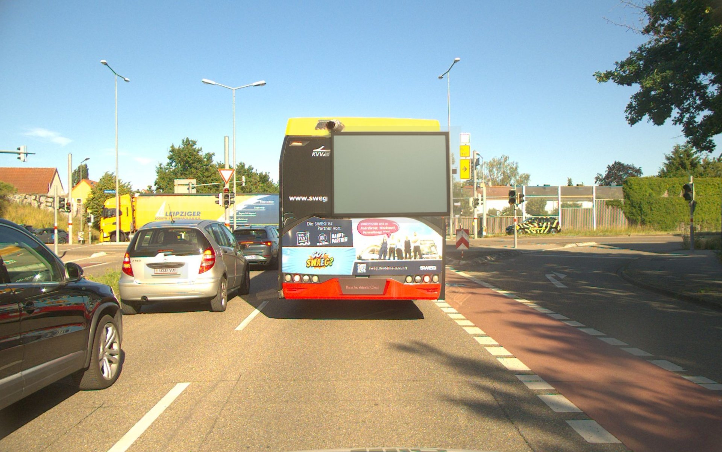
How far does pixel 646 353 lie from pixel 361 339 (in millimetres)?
3524

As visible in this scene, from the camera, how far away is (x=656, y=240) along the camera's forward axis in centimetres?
3823

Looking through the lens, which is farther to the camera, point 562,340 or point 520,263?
point 520,263

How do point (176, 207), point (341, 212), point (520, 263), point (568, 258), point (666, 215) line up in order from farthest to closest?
point (666, 215) > point (176, 207) > point (568, 258) > point (520, 263) > point (341, 212)

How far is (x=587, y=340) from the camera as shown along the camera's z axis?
822 centimetres

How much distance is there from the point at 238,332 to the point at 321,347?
1559 mm

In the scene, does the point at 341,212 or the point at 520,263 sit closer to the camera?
the point at 341,212

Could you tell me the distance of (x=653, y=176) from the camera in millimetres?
66453

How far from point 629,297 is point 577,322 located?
13.2 feet

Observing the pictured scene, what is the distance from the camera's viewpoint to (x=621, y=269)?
66.2ft

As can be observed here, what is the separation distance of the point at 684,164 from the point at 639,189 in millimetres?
14777

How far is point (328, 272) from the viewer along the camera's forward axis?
903 centimetres

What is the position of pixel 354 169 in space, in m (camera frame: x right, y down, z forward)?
(-0.19, -0.75, 9.02)

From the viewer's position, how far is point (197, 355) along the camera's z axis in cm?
717

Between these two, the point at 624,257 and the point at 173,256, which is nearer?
the point at 173,256

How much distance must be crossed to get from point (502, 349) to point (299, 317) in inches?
146

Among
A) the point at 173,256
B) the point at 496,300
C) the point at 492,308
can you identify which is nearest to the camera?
the point at 173,256

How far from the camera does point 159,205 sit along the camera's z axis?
50050 mm

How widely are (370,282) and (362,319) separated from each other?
77 centimetres

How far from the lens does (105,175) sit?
68923 millimetres

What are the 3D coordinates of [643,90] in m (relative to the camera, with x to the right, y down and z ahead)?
(6.43, -2.91, 14.12)

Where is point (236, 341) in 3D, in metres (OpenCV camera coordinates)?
(-1.71, 1.48, 7.96)

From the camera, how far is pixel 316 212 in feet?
29.7
